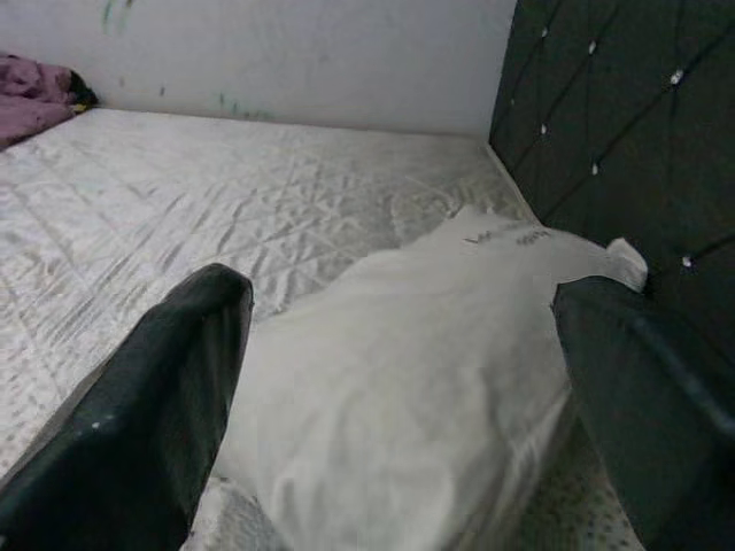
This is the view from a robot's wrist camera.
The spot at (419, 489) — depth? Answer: 33.2 cm, roughly.
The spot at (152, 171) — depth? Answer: 108.3 cm, roughly.
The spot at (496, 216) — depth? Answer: 71.3 cm, roughly.
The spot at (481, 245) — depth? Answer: 59.5 cm, roughly.
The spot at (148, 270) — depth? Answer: 76.4 cm, roughly.
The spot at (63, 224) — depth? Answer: 86.3 cm, roughly.
